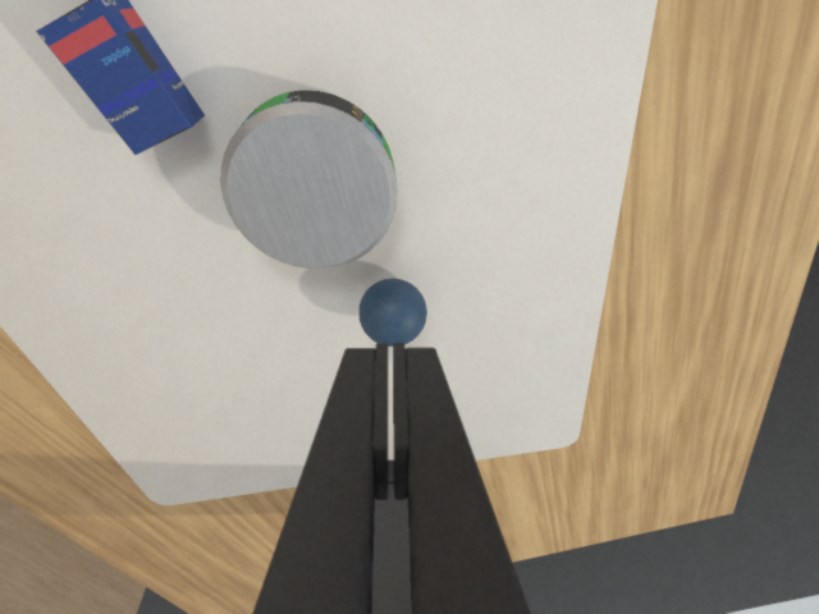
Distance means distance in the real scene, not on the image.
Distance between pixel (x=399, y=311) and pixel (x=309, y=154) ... 9.9 cm
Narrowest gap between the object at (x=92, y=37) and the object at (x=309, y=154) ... 1.7 cm
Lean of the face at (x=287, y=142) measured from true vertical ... 90 deg
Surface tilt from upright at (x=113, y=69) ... 90 deg
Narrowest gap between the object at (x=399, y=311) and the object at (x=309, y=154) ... 2.7 cm
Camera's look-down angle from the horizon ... 53 deg
